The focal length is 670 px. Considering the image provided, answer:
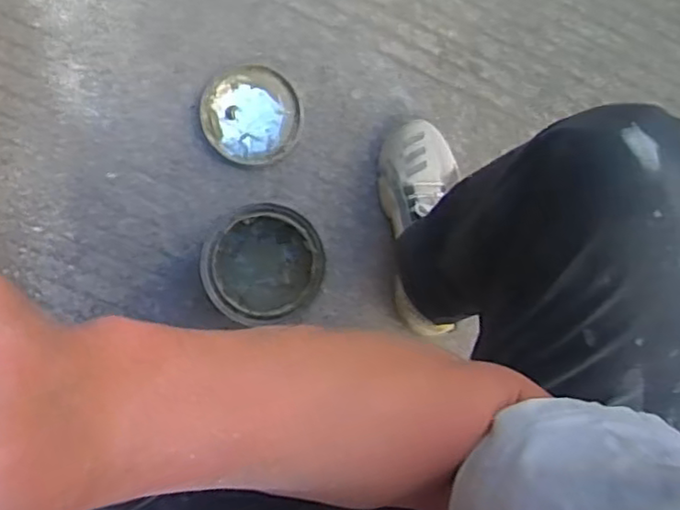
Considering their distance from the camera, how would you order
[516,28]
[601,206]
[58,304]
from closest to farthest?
[601,206]
[58,304]
[516,28]

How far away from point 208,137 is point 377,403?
55.4 cm

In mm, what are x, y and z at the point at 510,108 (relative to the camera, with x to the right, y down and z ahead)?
(216, -186, 857)

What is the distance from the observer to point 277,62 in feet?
2.656

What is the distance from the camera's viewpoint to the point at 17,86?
0.748 metres

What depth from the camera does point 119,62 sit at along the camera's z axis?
2.516 ft

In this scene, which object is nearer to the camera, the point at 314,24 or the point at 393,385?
the point at 393,385

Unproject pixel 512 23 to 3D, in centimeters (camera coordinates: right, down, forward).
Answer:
(21.6, -29.2, 84.6)

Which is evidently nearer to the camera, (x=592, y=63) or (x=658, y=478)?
(x=658, y=478)

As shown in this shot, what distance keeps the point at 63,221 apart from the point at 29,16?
239 millimetres

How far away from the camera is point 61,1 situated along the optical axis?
750 millimetres

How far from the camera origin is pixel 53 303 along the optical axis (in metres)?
0.766

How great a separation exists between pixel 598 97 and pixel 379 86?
0.959 feet

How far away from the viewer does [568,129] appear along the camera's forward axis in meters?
0.430

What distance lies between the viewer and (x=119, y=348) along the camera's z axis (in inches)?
8.64

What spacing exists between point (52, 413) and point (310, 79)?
694mm

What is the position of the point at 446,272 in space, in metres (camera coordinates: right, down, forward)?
(0.101, 0.017, 0.641)

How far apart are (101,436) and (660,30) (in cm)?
99.9

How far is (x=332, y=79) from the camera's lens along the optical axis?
81.0cm

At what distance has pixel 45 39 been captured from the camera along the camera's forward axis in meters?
0.750

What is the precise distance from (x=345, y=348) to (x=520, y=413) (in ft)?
0.285

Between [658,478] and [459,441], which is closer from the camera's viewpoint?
[658,478]

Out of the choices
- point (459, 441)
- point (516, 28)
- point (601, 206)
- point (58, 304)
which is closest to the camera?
point (459, 441)
